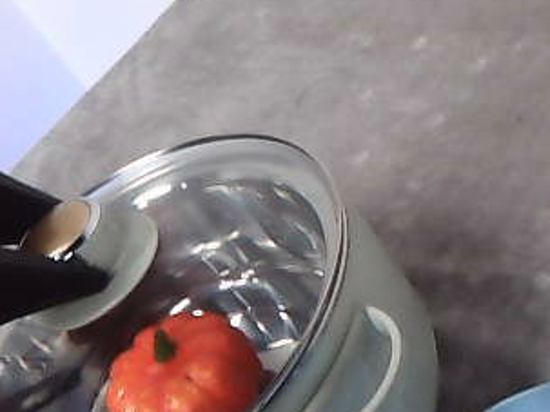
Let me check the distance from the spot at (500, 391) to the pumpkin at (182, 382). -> My estimate is 170mm.
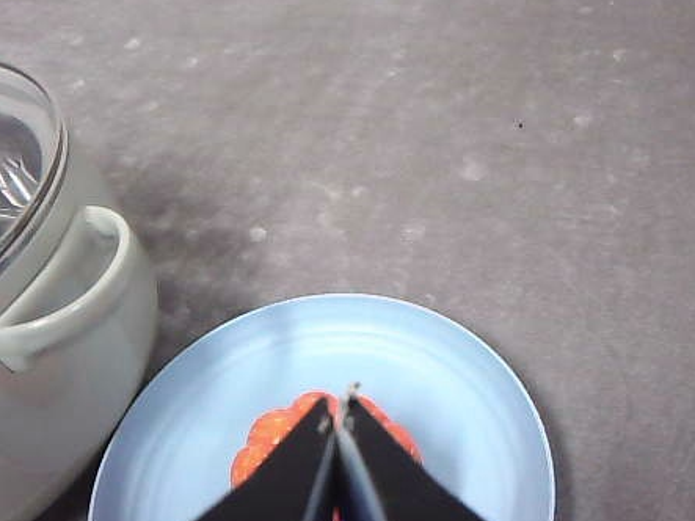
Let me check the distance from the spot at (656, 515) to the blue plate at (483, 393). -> My estimate is 86mm.
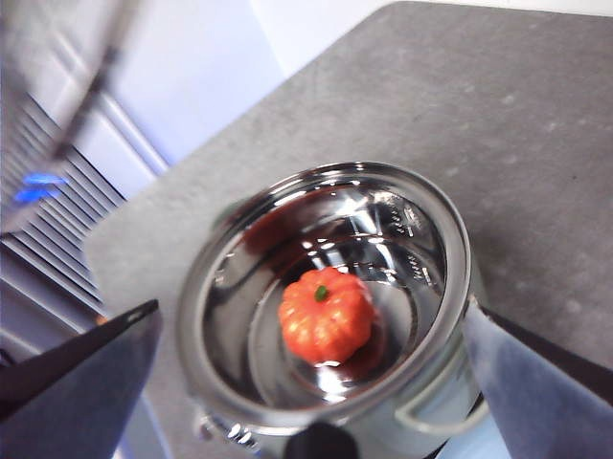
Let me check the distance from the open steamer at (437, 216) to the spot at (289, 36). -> My estimate is 1121mm.
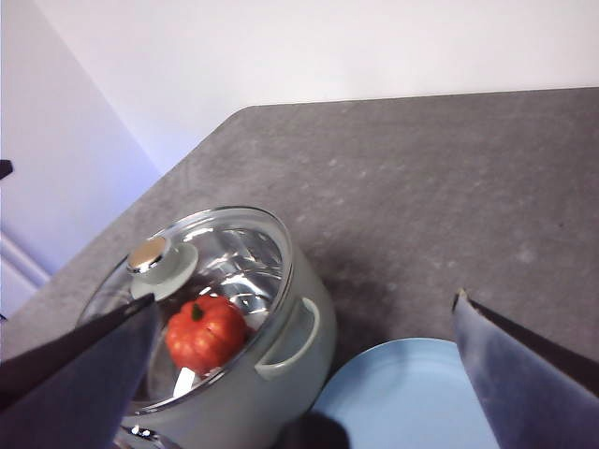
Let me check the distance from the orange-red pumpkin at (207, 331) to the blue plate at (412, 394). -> My estimate is 202mm.
